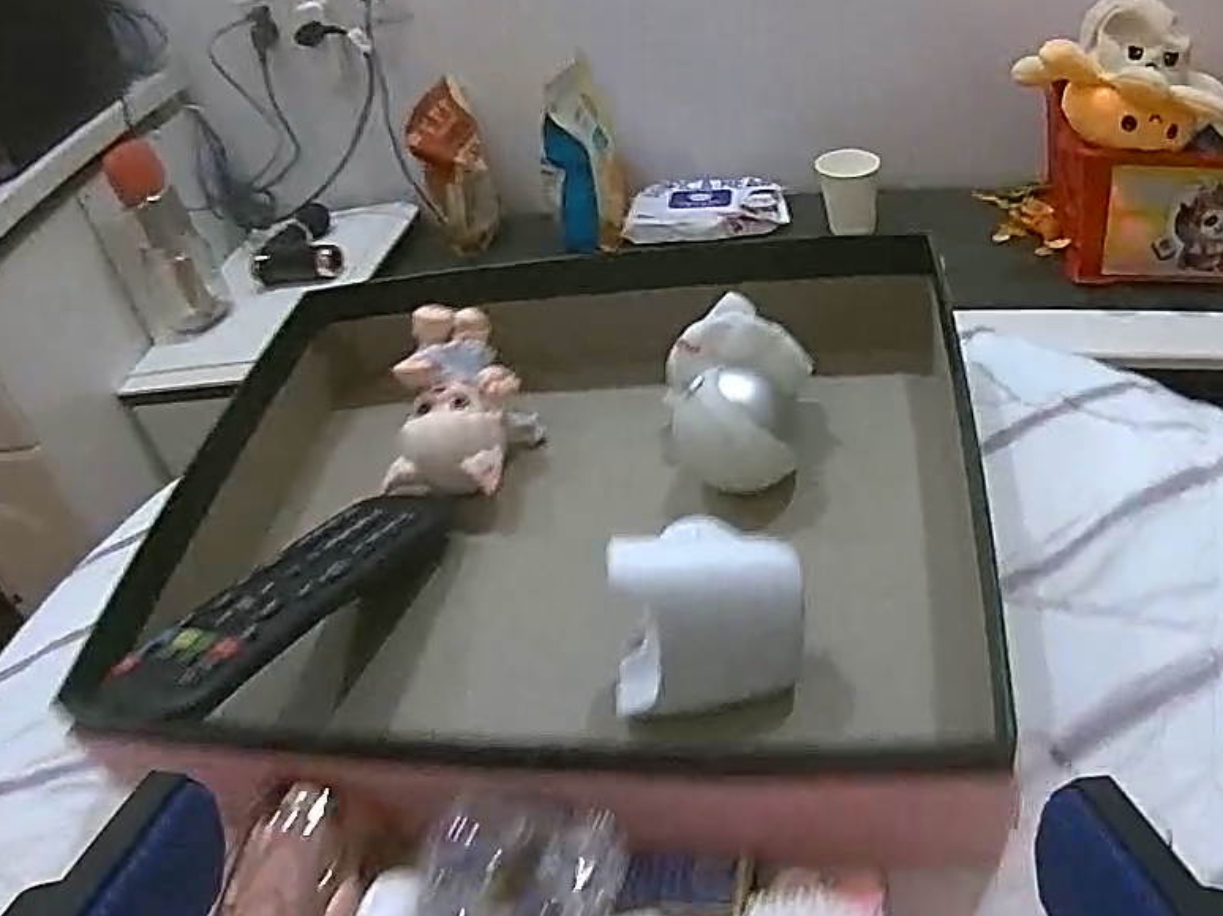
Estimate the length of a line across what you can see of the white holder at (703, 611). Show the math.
Actual span ≈ 4.5 cm
Opposite edges: (642, 621), (802, 609)
Span in the image = √((802 − 642)² + (621 − 609)²) = 160 px
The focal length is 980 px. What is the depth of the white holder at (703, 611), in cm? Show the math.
Depth = focal length × actual span ÷ span in the image = 980 × 4.5 ÷ 160 = 27.6 cm
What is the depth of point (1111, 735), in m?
0.255
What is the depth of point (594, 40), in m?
1.099
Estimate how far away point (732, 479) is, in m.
0.337
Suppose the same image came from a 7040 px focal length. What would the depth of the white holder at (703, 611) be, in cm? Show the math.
Depth = focal length × actual span ÷ span in the image = 7040 × 4.5 ÷ 160 = 198.0 cm
